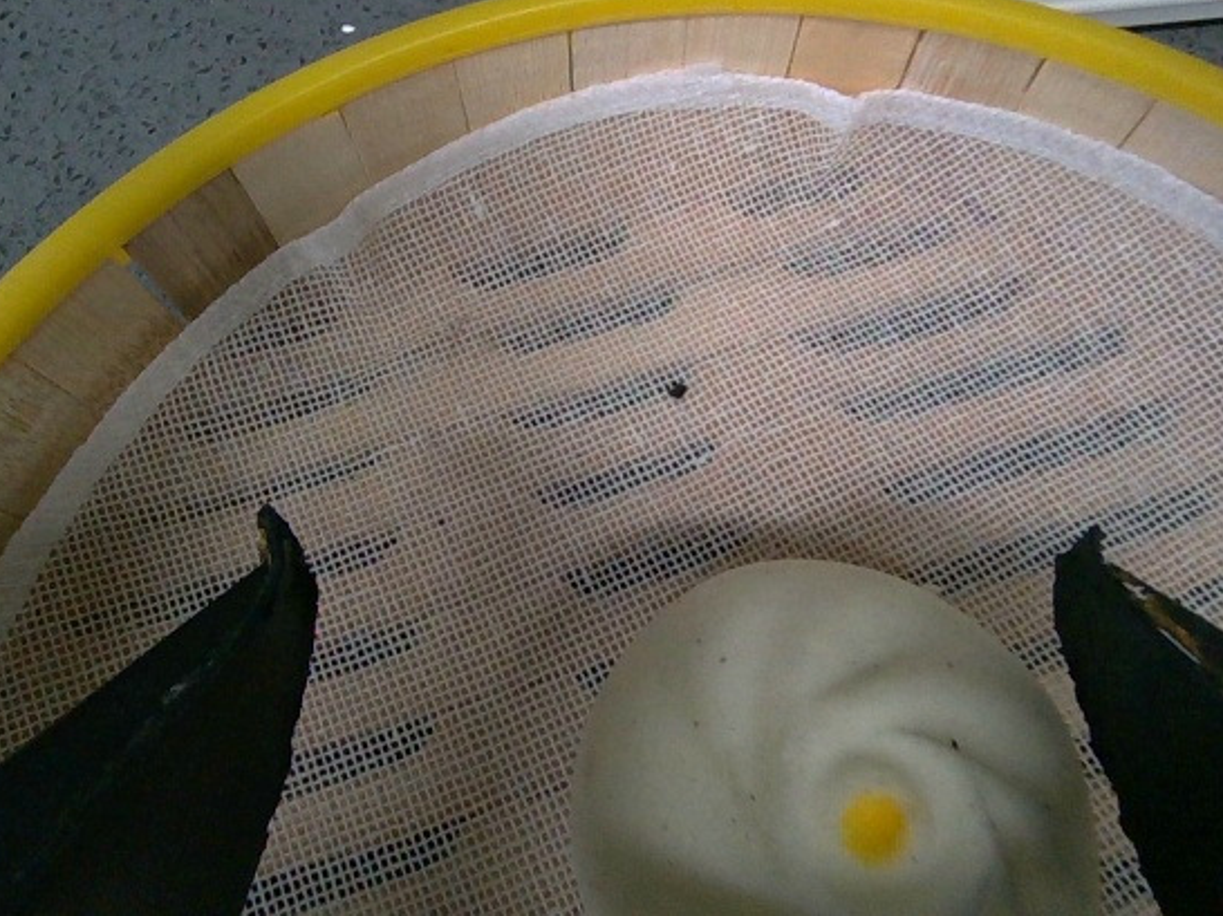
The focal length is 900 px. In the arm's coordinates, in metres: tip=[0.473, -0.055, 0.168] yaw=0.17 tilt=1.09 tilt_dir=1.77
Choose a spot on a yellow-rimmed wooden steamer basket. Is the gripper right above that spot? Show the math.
Yellow-rimmed wooden steamer basket: at (10, 395)
Going straight down, the gripper lands at: (673, 581)
Offset right in the picture ≈ -0.083 m
Offset up in the picture ≈ 0.022 m
Picture right, in the arm's axes = (cos(yaw), sin(yaw)) = (cos(0.17), sin(0.17)) = (0.986, 0.169)
Picture up, in the arm's axes = (-sin(yaw), cos(yaw)) = (-0.169, 0.986)
Move = offset right · picture right + offset up · picture up = -0.083 · (0.986, 0.169) + 0.022 · (-0.169, 0.986) = (-0.086, 0.008) m
New position = tip + move = (0.473, -0.055) + (-0.086, 0.008) = (0.387, -0.047) m
Distance to move = √((-0.086)² + 0.008²) = 0.086 m
Lined up (within 0.02 m)? 0.086 ≥ 0.02, so no
